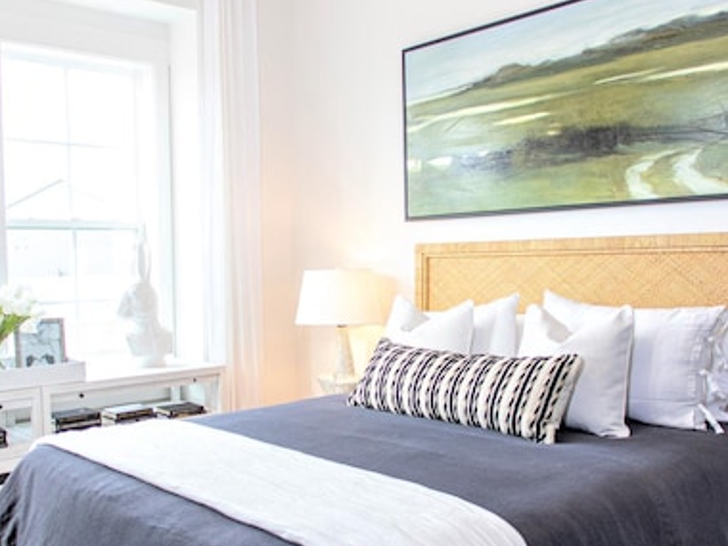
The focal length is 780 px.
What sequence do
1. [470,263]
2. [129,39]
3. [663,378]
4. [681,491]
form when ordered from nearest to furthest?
[681,491] → [663,378] → [470,263] → [129,39]

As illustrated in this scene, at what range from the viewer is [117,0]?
12.7ft

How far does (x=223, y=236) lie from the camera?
402 centimetres

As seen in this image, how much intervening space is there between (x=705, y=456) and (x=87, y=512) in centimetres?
165

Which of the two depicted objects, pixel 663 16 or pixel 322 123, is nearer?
pixel 663 16

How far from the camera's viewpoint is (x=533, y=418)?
2.28 m

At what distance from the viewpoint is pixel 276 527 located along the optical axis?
1.53m

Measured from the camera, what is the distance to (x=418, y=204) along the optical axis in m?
3.67

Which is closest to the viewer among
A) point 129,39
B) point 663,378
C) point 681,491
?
point 681,491

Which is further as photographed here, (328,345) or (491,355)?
(328,345)

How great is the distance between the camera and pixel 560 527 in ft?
5.44

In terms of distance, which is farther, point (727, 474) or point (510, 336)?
point (510, 336)

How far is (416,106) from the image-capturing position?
3.66m

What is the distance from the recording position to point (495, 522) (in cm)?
158

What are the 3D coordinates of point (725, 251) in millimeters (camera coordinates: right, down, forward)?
(1191, -67, 2621)

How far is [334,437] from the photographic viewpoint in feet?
7.68

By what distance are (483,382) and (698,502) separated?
2.28ft

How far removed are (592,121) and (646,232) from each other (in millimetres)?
469

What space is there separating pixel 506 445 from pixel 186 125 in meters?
2.75

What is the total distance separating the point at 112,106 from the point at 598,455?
127 inches

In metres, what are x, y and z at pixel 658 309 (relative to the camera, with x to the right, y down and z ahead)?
(1.00, 0.13, 2.68)

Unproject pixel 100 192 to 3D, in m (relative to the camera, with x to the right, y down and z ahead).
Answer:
(-1.42, -0.43, 4.15)

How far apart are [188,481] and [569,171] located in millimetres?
1943
